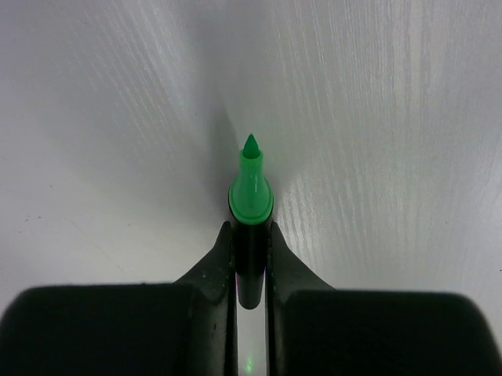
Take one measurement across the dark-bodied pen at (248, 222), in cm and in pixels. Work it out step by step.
Real size ≈ 1.5 cm
Opposite edges: (231, 222), (271, 222)
Size in the image = 271 − 231 = 40 px
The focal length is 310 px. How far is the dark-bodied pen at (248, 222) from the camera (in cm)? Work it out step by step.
Depth = focal length × real size ÷ size in the image = 310 × 1.5 ÷ 40 = 11.6 cm
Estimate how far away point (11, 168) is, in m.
0.135
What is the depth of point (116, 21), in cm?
9.1
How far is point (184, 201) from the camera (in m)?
0.143
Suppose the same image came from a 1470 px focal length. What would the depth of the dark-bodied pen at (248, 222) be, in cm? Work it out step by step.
Depth = focal length × real size ÷ size in the image = 1470 × 1.5 ÷ 40 = 55.1 cm
